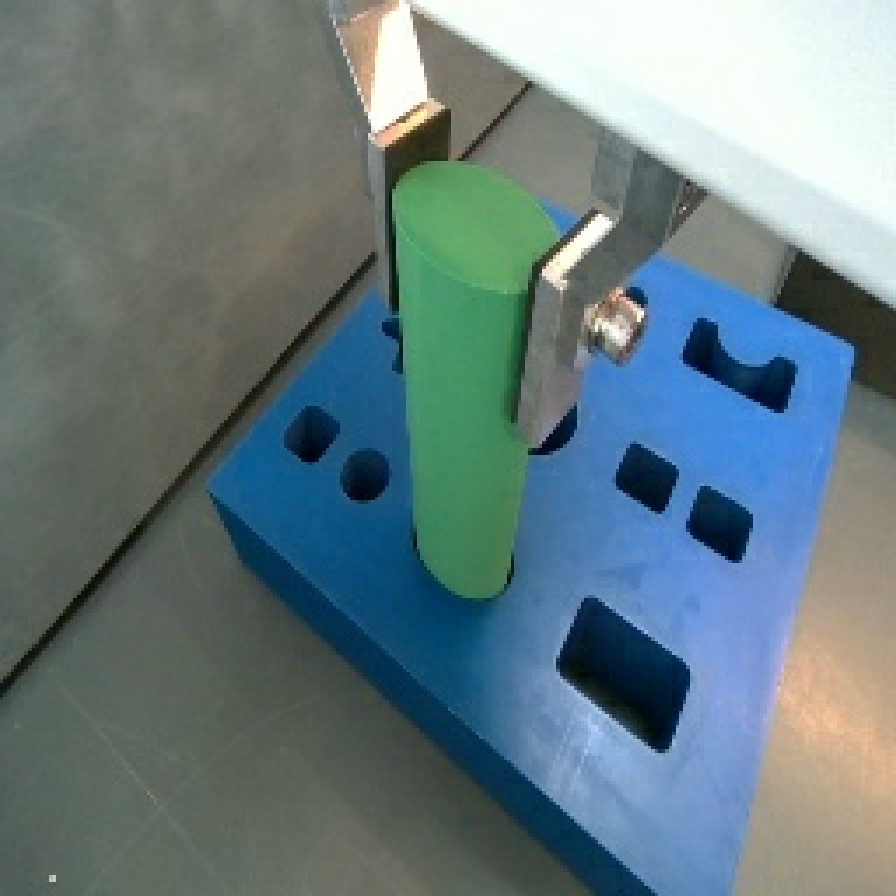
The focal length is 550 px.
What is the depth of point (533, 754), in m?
0.188
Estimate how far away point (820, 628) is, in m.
0.257
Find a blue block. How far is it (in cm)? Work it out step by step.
Position in the image: (617, 698)
Opposite edges: (216, 477), (791, 613)
Span in pixels = sqrt((791 - 216)**2 + (613 - 477)**2) = 591 px
Physical span ~ 24.3 cm
Depth = focal length * physical span / span in pixels = 550 * 24.3 / 591 = 22.6 cm
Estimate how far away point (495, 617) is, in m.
0.212
